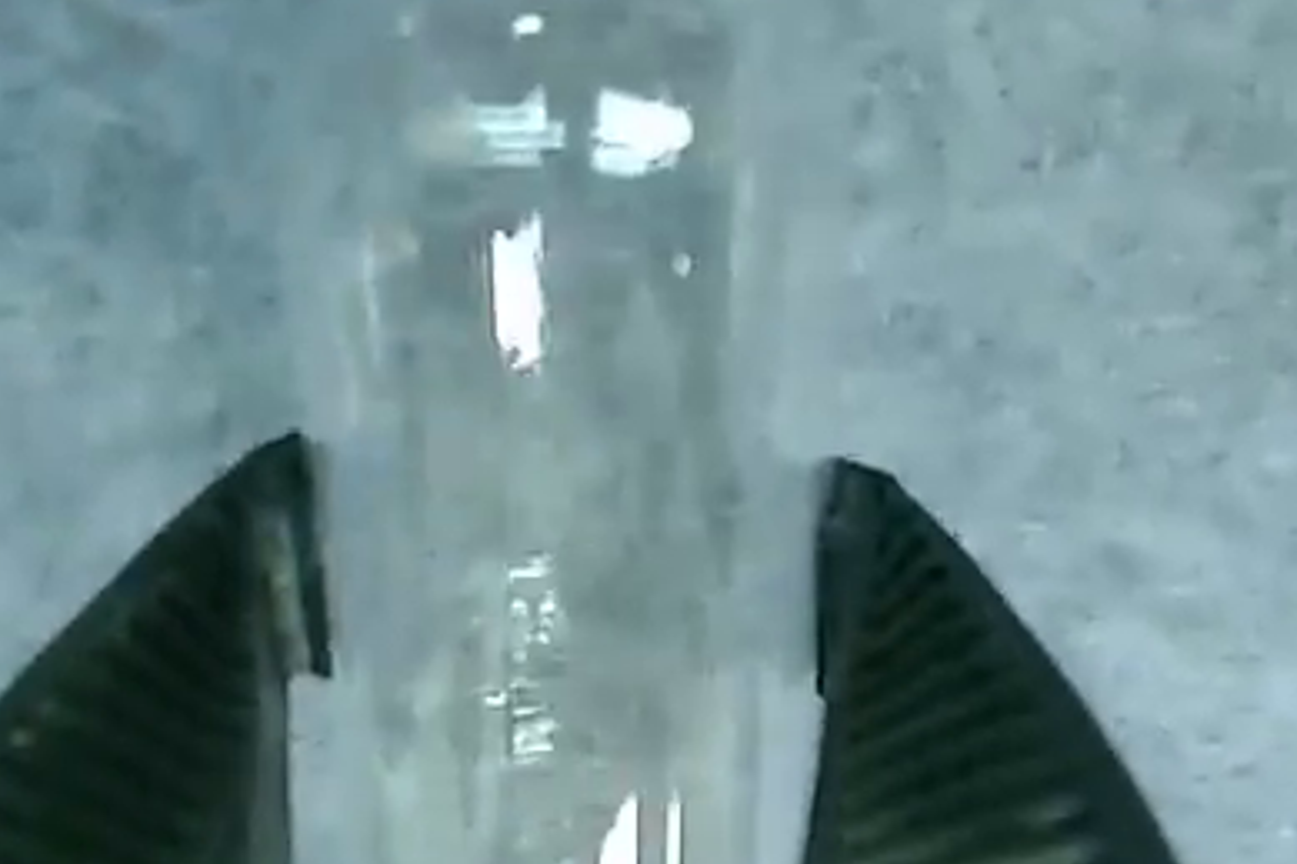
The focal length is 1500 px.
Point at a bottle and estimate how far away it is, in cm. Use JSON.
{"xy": [538, 251], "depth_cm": 11.9}
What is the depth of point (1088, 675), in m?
0.149
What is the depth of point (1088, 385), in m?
0.136
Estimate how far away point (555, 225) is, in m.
0.118
